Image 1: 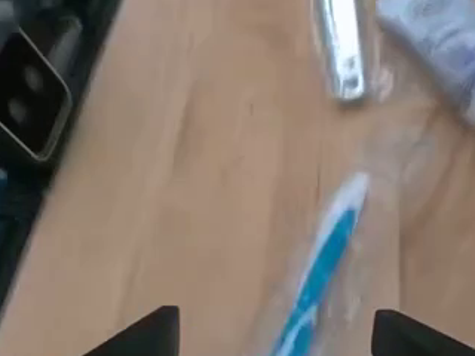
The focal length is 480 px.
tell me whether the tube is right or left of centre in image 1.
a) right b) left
a)
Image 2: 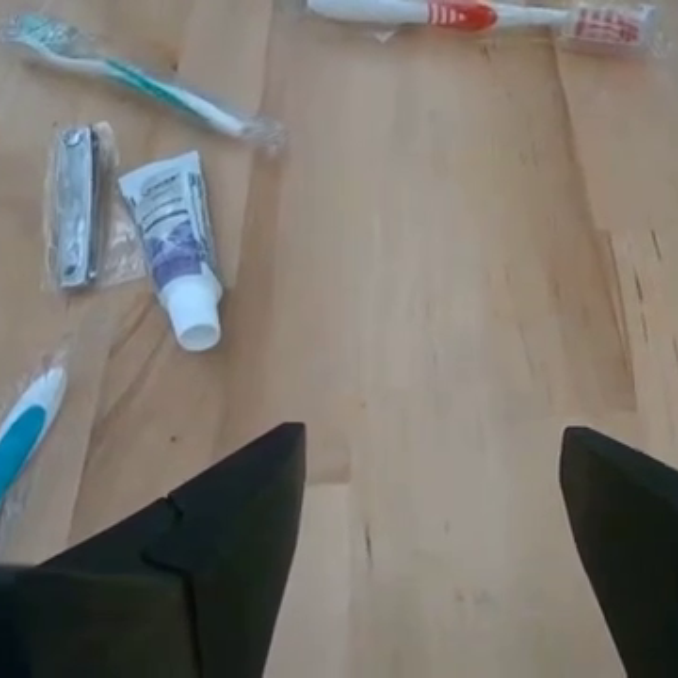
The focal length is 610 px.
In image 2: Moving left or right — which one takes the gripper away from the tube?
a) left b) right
b)
